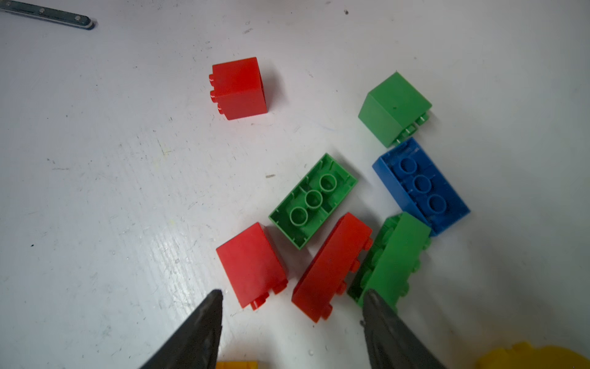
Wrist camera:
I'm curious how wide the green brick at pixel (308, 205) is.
32 millimeters or so.
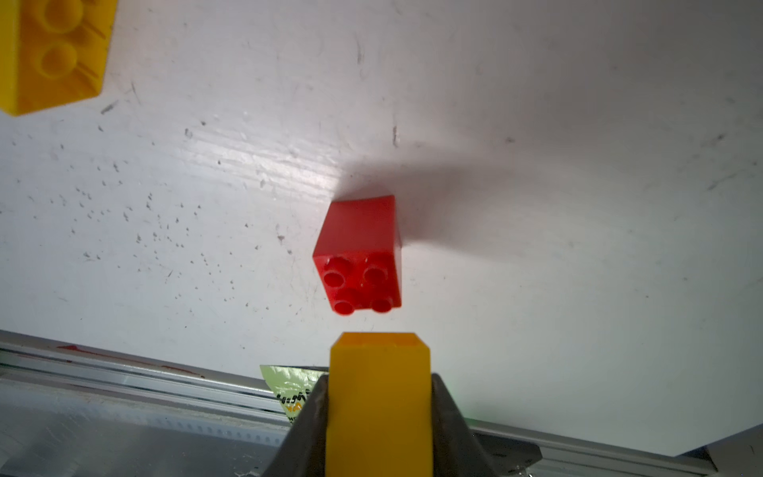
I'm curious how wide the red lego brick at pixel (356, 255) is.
33 millimeters or so.
